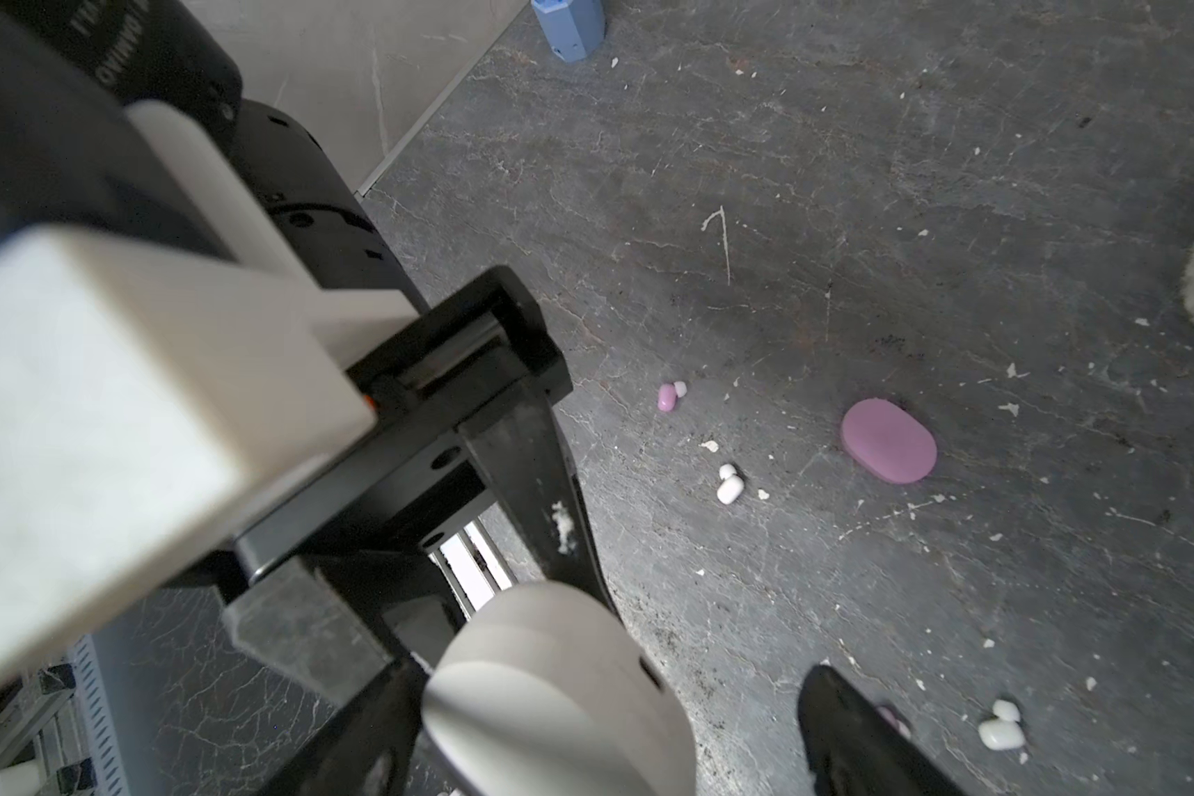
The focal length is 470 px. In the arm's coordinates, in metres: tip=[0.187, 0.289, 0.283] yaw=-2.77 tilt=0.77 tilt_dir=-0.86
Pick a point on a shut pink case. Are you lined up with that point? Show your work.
Shut pink case: at (889, 440)
Going straight down, the gripper lands at: (607, 685)
Offset right in the picture ≈ 0.119 m
Offset up in the picture ≈ 0.087 m
Picture right, in the arm's axes = (cos(yaw), sin(yaw)) = (cos(-2.77), sin(-2.77)) = (-0.932, -0.363)
Picture up, in the arm's axes = (-sin(yaw), cos(yaw)) = (0.363, -0.932)
Move = offset right × picture right + offset up × picture up = 0.119 × (-0.932, -0.363) + 0.087 × (0.363, -0.932) = (-0.079, -0.124) m
Target = tip + move = (0.187, 0.289) + (-0.079, -0.124) = (0.108, 0.165) m
Length of the move = √((-0.079)² + (-0.124)²) = 0.147 m
Lined up (within 0.02 m)? 0.147 ≥ 0.02, so no
